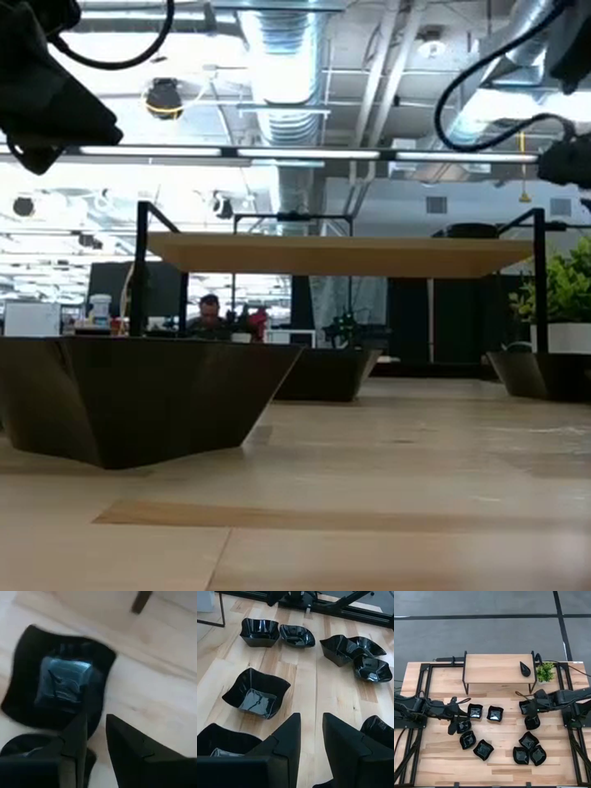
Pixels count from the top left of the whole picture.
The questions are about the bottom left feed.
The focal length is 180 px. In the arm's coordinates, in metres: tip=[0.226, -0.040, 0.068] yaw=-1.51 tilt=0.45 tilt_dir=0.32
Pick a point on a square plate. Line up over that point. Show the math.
Square plate: at (57, 681)
Where the gripper would land: (98, 713)
Gap right in the image: about -0.039 m
Gap up in the image: about 0.031 m
Image right, in the arm's axes = (cos(yaw), sin(yaw)) = (cos(-1.51), sin(-1.51)) = (0.061, -0.998)
Image up, in the arm's axes = (-sin(yaw), cos(yaw)) = (0.998, 0.061)
Move = gap right * image right + gap up * image up = -0.039 * (0.061, -0.998) + 0.031 * (0.998, 0.061) = (0.029, 0.041) m
Target = tip + move = (0.226, -0.040) + (0.029, 0.041) = (0.255, 0.001) m
Length of the move = sqrt(0.029^2 + 0.041^2) = 0.050 m
Lined up to begin with (within 0.02 m)? 0.050 >= 0.02, so no
